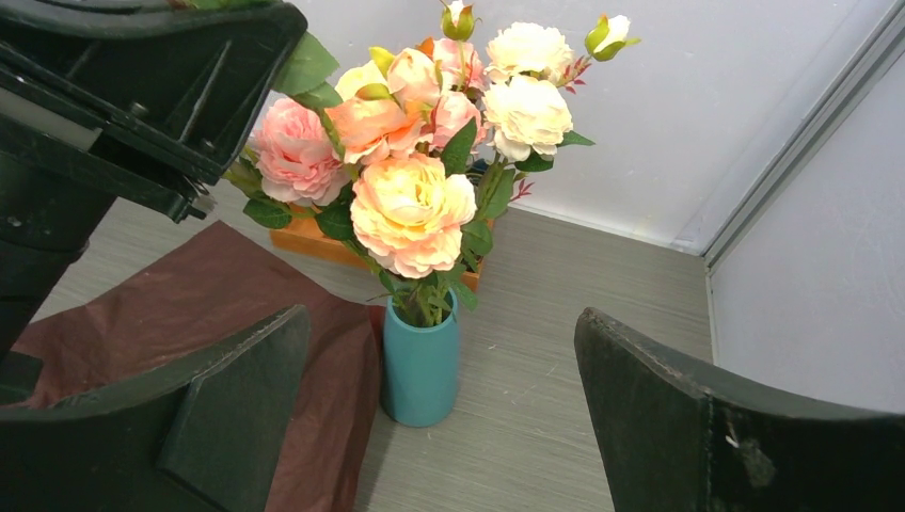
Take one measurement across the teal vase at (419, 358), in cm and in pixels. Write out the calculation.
Real size ≈ 8.1 cm
Edge pixels: (384, 358), (458, 360)
Size in pixels = √((458 - 384)² + (360 - 358)²) = 74 px
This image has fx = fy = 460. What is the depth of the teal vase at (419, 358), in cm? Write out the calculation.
Depth = focal length · real size / size in pixels = 460 · 8.1 / 74 = 50.4 cm
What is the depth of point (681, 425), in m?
0.083
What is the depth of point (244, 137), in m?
0.207
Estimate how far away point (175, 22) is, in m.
0.170
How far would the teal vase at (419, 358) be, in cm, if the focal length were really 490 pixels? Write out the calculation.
Depth = focal length · real size / size in pixels = 490 · 8.1 / 74 = 53.6 cm
